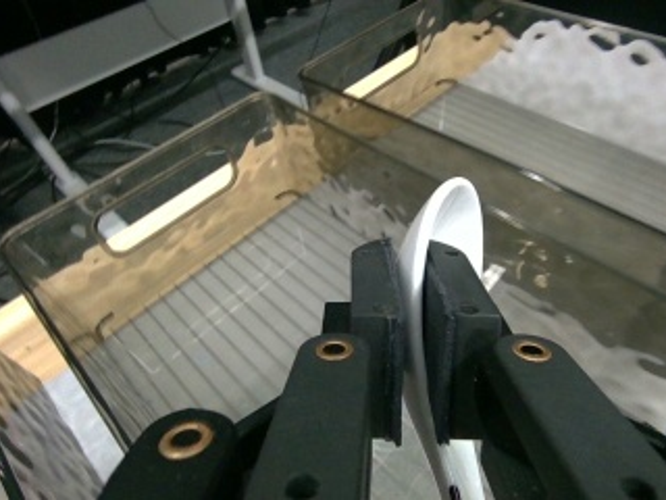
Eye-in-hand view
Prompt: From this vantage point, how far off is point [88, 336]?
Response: It's about 24.9 cm away.

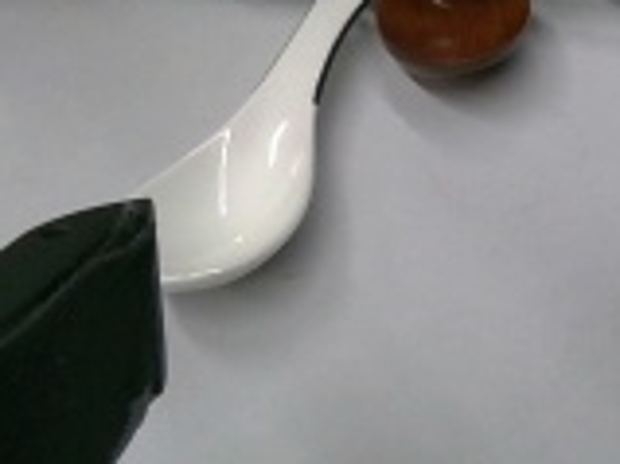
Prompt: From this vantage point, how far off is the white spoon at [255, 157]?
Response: It's about 20.6 cm away.

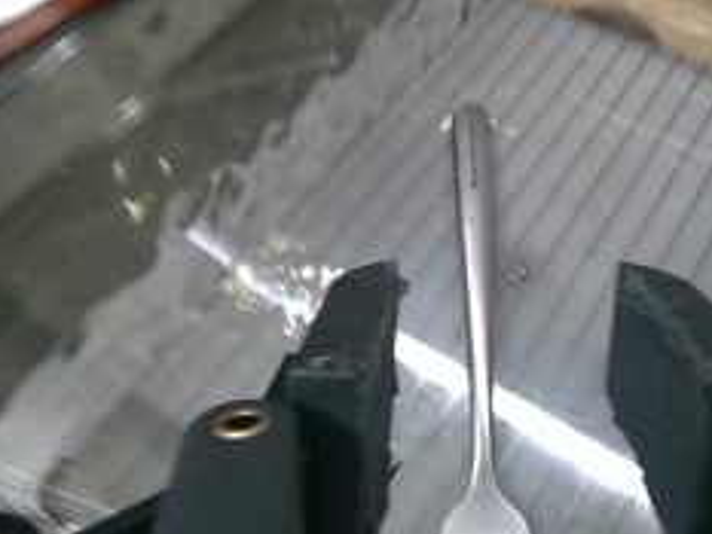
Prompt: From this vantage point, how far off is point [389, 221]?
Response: It's about 21.2 cm away.

